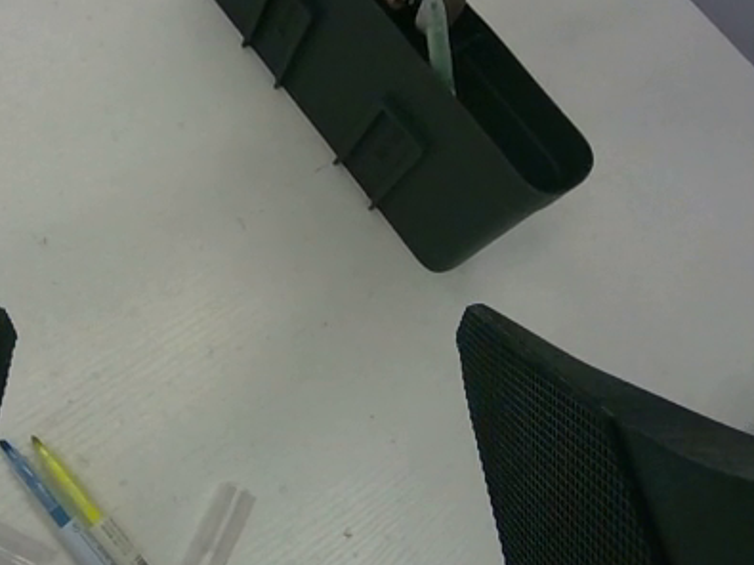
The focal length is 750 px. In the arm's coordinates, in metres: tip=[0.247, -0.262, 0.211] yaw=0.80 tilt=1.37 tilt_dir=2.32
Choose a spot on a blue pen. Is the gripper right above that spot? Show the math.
Blue pen: at (69, 535)
Where the gripper would land: (115, 517)
Offset right in the image ~ -0.019 m
Offset up in the image ~ -0.008 m
Image right, in the arm's axes = (cos(yaw), sin(yaw)) = (cos(0.80), sin(0.80)) = (0.697, 0.717)
Image up, in the arm's axes = (-sin(yaw), cos(yaw)) = (-0.717, 0.697)
Move = offset right * image right + offset up * image up = -0.019 * (0.697, 0.717) + (-0.008) * (-0.717, 0.697) = (-0.008, -0.019) m
New position = tip + move = (0.247, -0.262) + (-0.008, -0.019) = (0.239, -0.281) m
Length of the move = sqrt((-0.008)**2 + (-0.019)**2) = 0.021 m
Lined up (within 0.02 m)? 0.021 >= 0.02, so no
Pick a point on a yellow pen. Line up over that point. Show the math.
Yellow pen: at (121, 564)
Where the gripper would land: (115, 517)
Offset right in the image ~ 0.003 m
Offset up in the image ~ -0.018 m
Image right, in the arm's axes = (cos(yaw), sin(yaw)) = (cos(0.80), sin(0.80)) = (0.697, 0.717)
Image up, in the arm's axes = (-sin(yaw), cos(yaw)) = (-0.717, 0.697)
Move = offset right * image right + offset up * image up = 0.003 * (0.697, 0.717) + (-0.018) * (-0.717, 0.697) = (0.015, -0.010) m
New position = tip + move = (0.247, -0.262) + (0.015, -0.010) = (0.262, -0.272) m
Length of the move = sqrt(0.015**2 + (-0.010)**2) = 0.018 m
Lined up before the move (within 0.02 m)? 0.018 < 0.02, so yes
